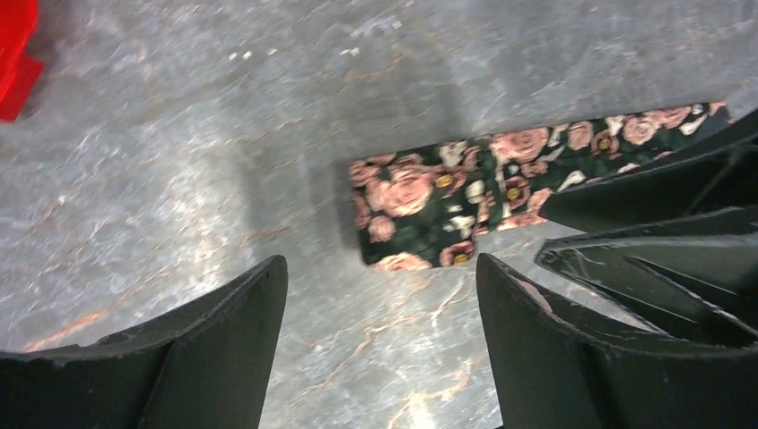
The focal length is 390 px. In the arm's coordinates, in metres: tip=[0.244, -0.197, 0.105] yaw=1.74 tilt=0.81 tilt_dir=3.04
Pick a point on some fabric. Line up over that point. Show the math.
Fabric: pixel (450, 191)
Spot straight below the gripper: (338, 229)
Error right in the picture ≈ 0.053 m
Error up in the picture ≈ 0.024 m
Picture right, in the arm's axes = (cos(yaw), sin(yaw)) = (cos(1.74), sin(1.74)) = (-0.168, 0.986)
Picture up, in the arm's axes = (-sin(yaw), cos(yaw)) = (-0.986, -0.168)
Move = error right * picture right + error up * picture up = 0.053 * (-0.168, 0.986) + 0.024 * (-0.986, -0.168) = (-0.033, 0.048) m
Target = tip + move = (0.244, -0.197) + (-0.033, 0.048) = (0.211, -0.149) m
Distance to move = sqrt((-0.033)^2 + 0.048^2) = 0.058 m
Lined up already (within 0.02 m)? 0.058 >= 0.02, so no
